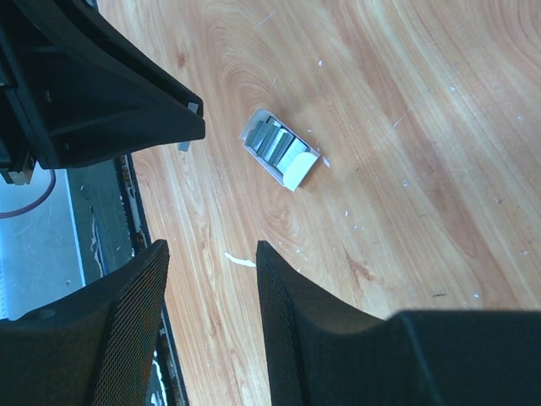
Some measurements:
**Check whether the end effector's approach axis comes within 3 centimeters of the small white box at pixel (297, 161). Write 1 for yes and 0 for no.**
0

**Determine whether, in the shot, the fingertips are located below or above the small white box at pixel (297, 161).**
below

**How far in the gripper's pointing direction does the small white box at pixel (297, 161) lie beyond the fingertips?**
96 millimeters

